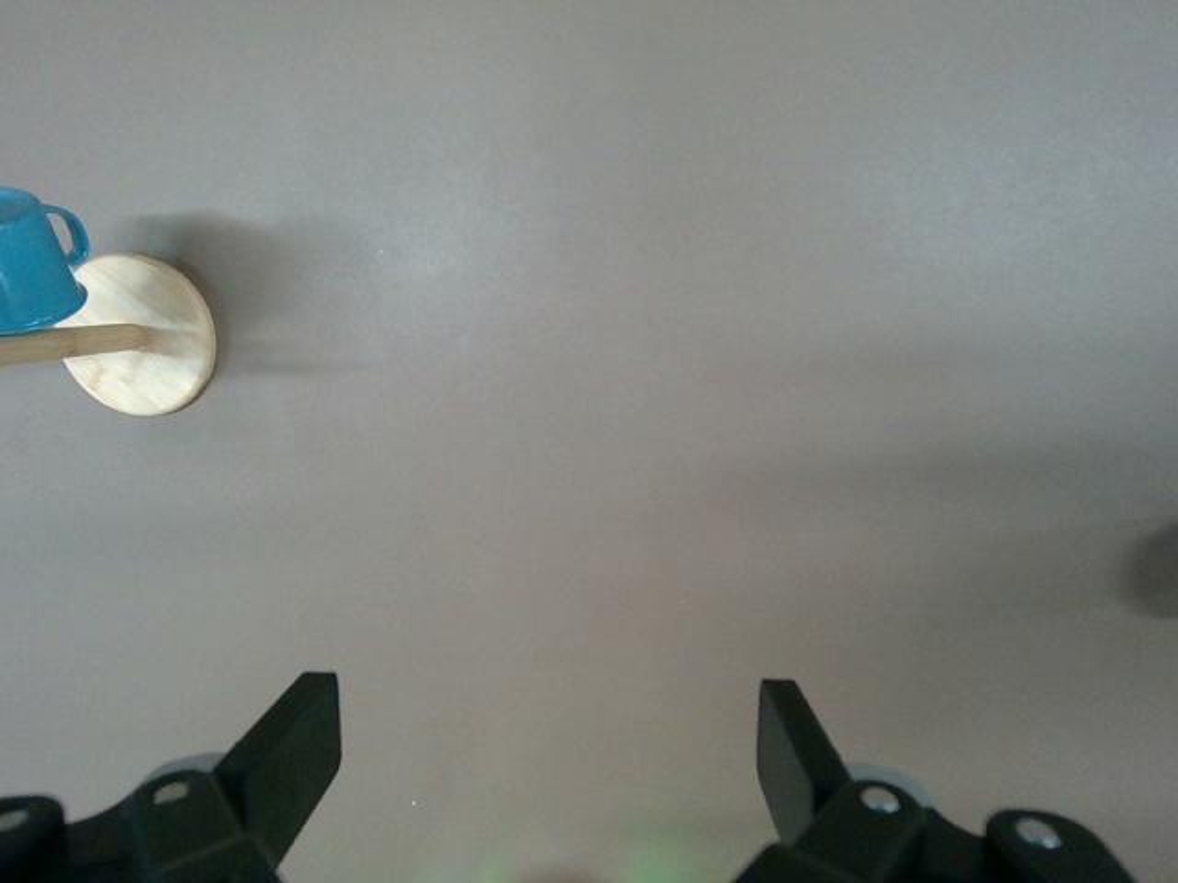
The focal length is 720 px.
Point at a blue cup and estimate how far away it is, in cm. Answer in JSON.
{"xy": [43, 293], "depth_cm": 44.9}
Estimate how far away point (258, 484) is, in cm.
60.8
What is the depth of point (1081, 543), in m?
0.57
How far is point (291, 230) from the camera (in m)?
0.56
